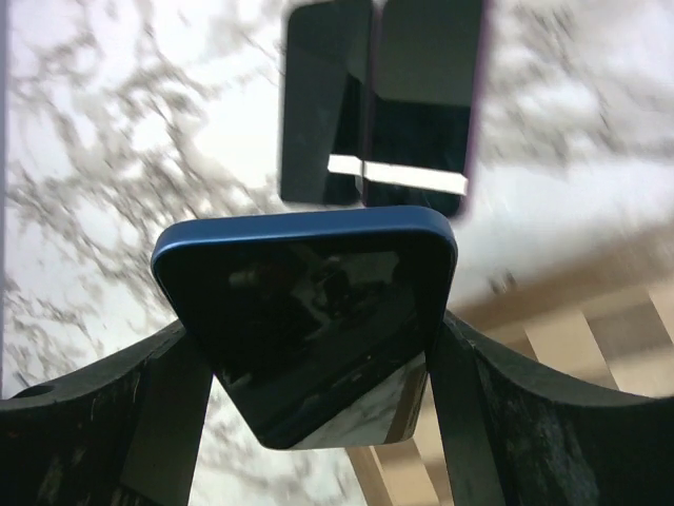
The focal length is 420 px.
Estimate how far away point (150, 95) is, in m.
0.387
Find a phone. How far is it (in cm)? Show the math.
Position in the image: (312, 310)
Edges: (195, 337), (439, 322)
Size in pixels = sqrt((439 - 195)^2 + (337 - 322)^2) = 244 px
Real size: about 6.9 cm
Distance = focal length * real size / size in pixels = 420 * 6.9 / 244 = 11.9 cm
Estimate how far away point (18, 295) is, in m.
0.538
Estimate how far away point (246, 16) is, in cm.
32.8
